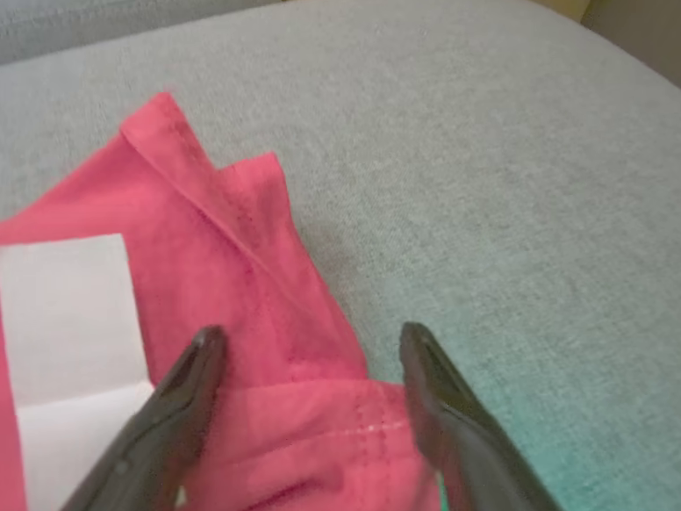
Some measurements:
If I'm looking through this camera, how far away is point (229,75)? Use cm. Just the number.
20.1
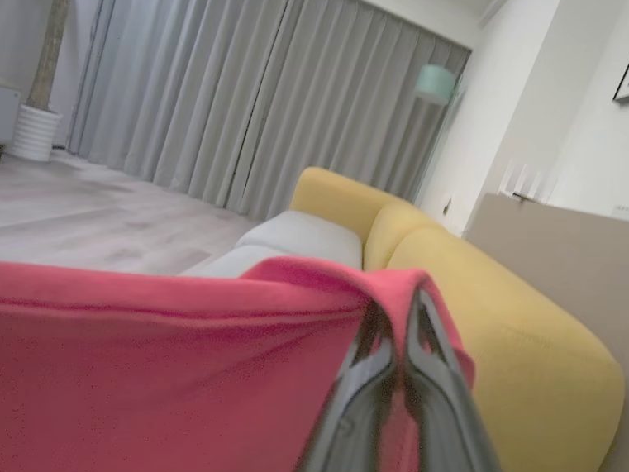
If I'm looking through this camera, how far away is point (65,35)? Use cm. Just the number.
346.4
